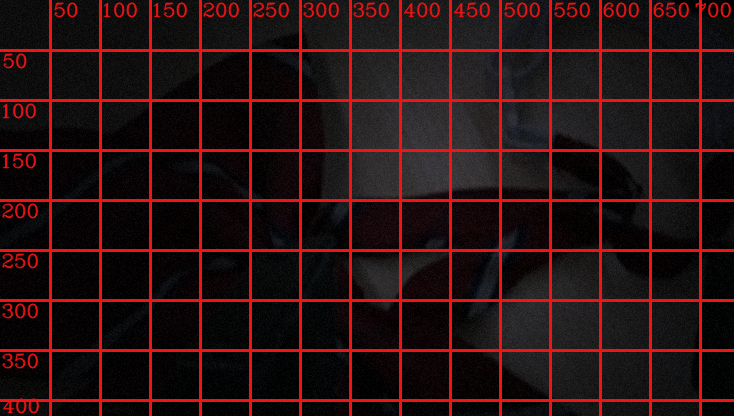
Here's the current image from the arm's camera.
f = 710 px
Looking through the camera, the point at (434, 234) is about 16.6cm away.
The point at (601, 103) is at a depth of 18.0cm.
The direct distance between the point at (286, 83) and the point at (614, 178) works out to 8.1cm.
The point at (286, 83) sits 17.7cm from the camera.
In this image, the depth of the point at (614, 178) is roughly 15.9cm.
